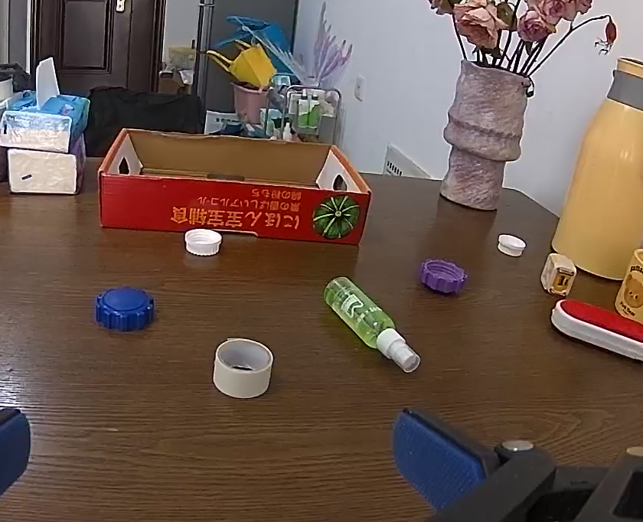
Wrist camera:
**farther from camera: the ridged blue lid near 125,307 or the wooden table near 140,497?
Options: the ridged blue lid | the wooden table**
the ridged blue lid

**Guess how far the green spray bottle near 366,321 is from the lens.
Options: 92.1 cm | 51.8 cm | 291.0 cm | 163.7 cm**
51.8 cm

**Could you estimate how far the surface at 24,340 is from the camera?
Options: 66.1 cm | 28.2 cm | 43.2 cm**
43.2 cm

